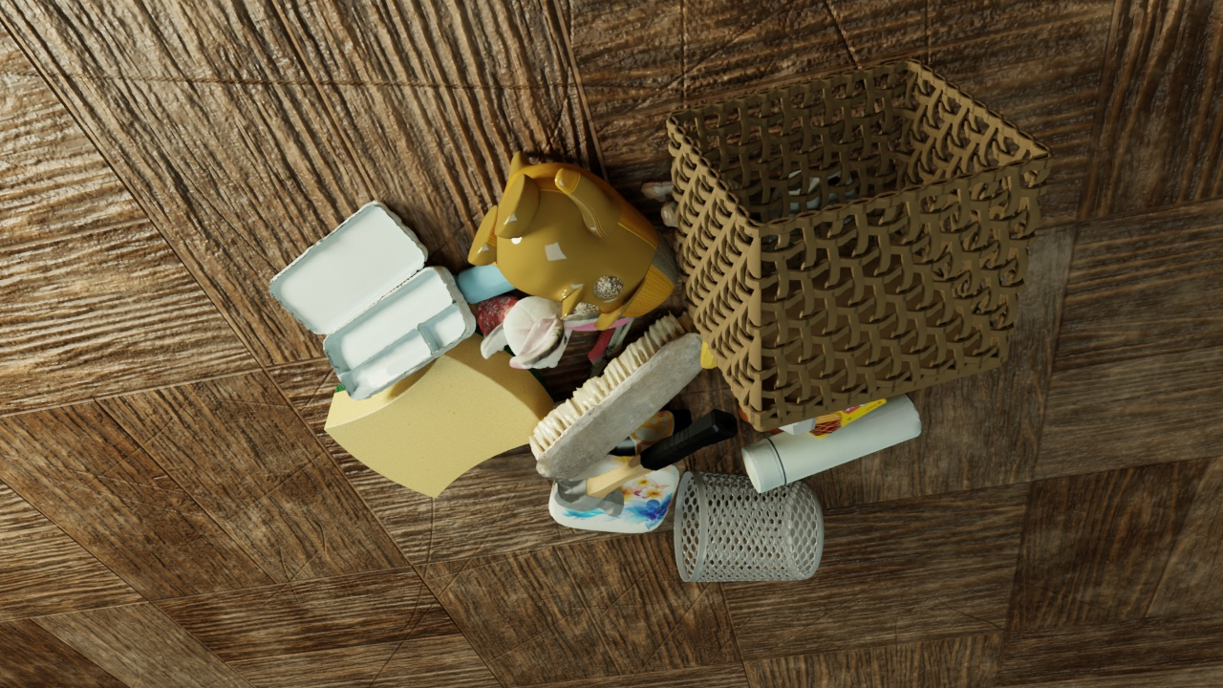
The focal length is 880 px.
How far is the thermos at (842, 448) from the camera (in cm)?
115.8
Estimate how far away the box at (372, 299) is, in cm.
101.5
